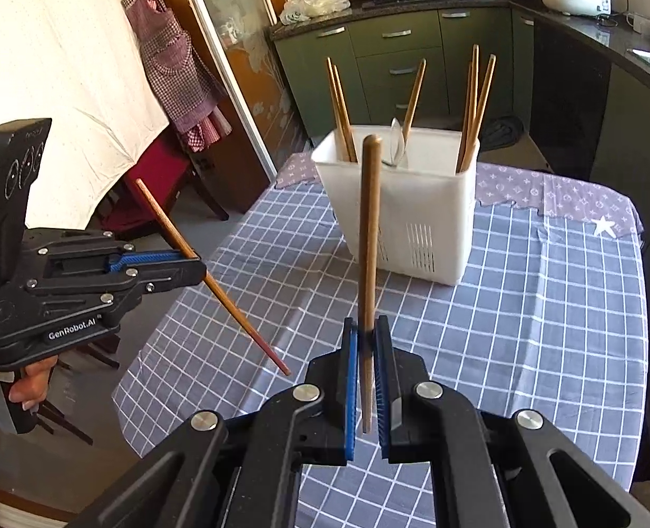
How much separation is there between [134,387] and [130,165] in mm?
887

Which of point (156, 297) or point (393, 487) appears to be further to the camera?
point (156, 297)

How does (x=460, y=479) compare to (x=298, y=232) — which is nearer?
(x=460, y=479)

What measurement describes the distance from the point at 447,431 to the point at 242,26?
1658mm

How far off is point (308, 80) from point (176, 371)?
169.5cm

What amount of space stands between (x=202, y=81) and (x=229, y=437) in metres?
1.377

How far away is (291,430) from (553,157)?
1.618m

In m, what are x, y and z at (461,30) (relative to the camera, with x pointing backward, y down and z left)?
(-1.232, -1.197, -0.666)

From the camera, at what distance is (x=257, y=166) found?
1.451 m

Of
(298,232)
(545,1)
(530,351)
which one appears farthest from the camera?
(545,1)

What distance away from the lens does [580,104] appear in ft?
2.597

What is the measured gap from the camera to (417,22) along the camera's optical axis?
49.19 inches

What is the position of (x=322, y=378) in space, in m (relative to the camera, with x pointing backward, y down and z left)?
(-0.095, 0.035, 0.001)

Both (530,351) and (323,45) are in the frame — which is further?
(323,45)

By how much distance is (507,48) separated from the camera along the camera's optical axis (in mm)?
1240

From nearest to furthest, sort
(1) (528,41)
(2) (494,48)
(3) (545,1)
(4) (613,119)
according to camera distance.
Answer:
(4) (613,119), (3) (545,1), (1) (528,41), (2) (494,48)

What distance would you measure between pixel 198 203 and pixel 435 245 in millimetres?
2002

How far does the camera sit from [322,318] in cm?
36.9

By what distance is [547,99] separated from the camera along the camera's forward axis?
1062 millimetres

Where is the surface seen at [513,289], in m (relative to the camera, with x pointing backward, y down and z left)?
(-0.311, 0.030, -0.204)

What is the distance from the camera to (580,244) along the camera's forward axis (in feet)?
1.016

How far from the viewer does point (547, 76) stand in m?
0.975

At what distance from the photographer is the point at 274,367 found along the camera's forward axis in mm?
347
